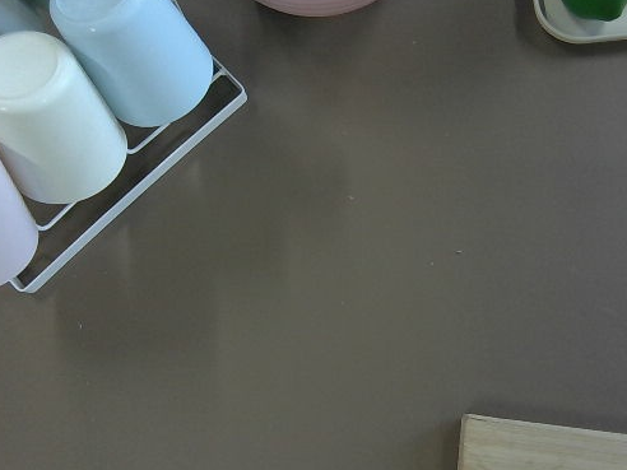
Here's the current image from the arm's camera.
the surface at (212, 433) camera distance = 422 millimeters
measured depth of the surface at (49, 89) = 301 millimeters
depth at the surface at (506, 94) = 458 millimeters
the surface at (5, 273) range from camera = 334 millimeters
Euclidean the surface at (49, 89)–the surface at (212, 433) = 253 millimeters
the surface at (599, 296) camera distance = 422 millimeters
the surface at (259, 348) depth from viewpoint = 432 millimeters
